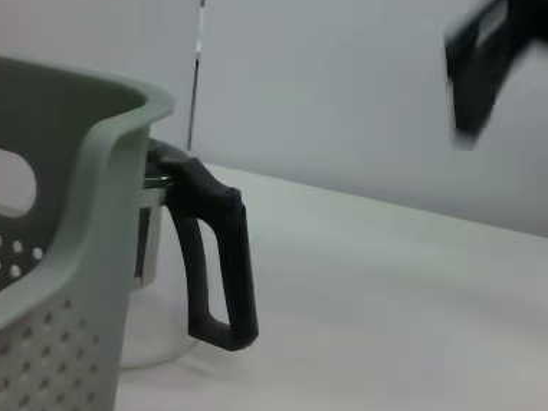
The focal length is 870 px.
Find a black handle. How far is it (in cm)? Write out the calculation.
Pixel: (194, 199)
Opposite edges: (193, 158), (234, 351)
Apparent span = sqrt((234 - 193)**2 + (351 - 158)**2) = 197 px
True span ~ 11.1 cm
Depth = focal length * true span / apparent span = 870 * 11.1 / 197 = 49.0 cm
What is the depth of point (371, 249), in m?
0.742
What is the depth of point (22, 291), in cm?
22.5
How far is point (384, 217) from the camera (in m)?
0.825
